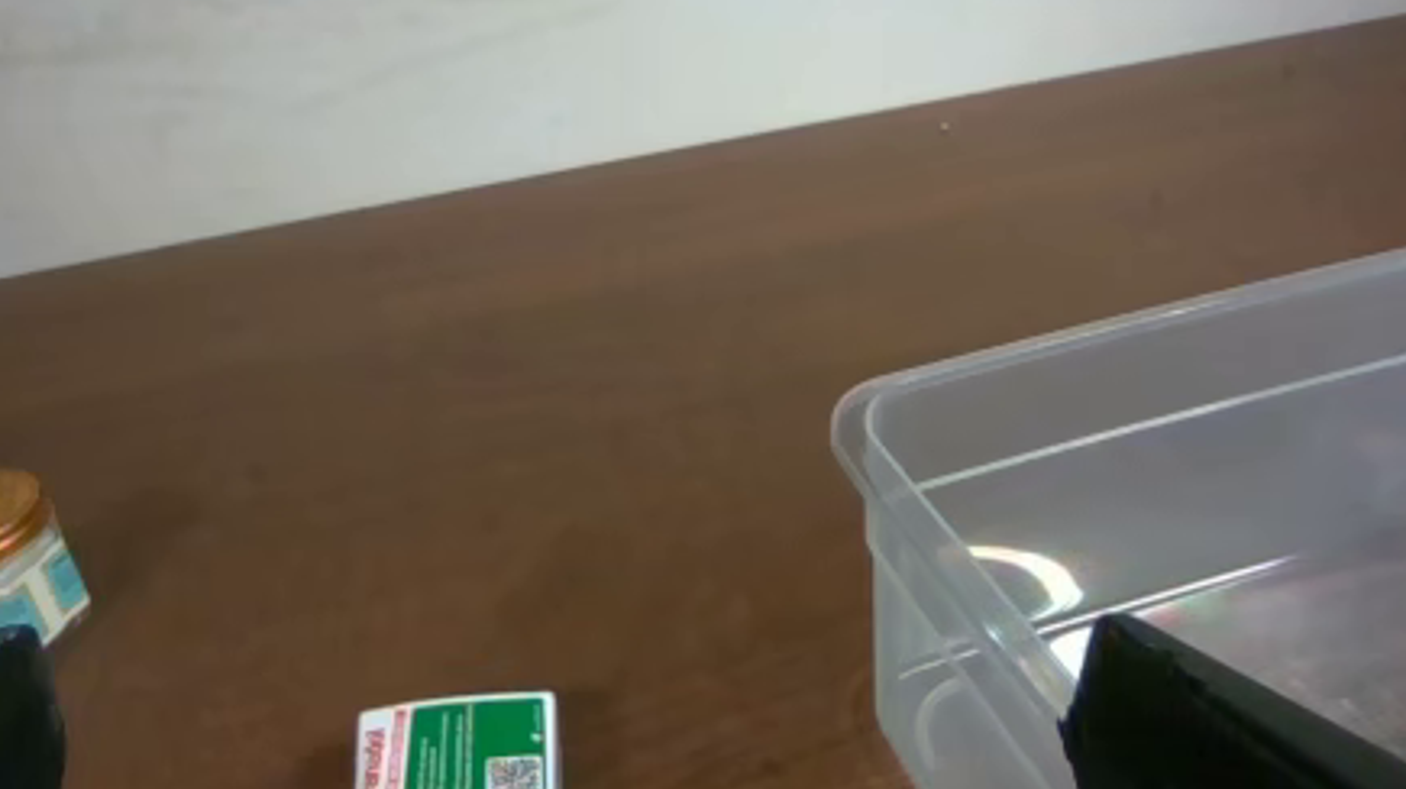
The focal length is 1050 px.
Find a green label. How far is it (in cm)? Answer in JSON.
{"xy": [476, 738], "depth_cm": 26.0}
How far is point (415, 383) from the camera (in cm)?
46.0
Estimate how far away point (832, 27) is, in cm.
64.6
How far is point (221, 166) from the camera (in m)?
0.602
